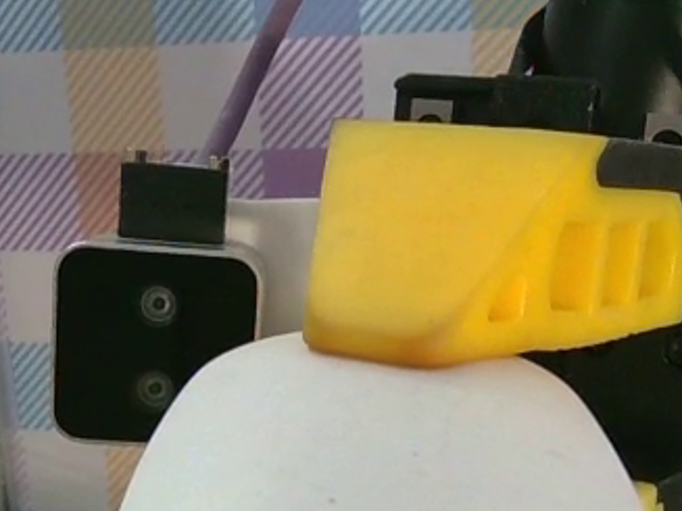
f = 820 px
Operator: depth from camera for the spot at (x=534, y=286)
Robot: 0.085 metres from the camera.
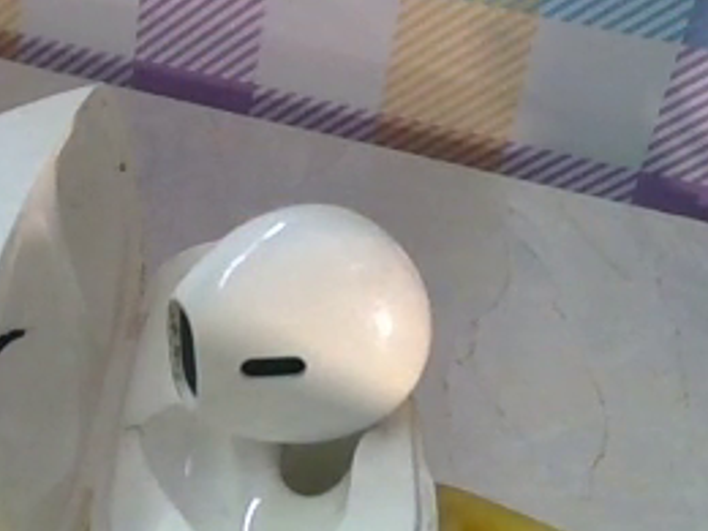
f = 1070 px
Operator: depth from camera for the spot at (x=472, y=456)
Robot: 0.433 metres from the camera.
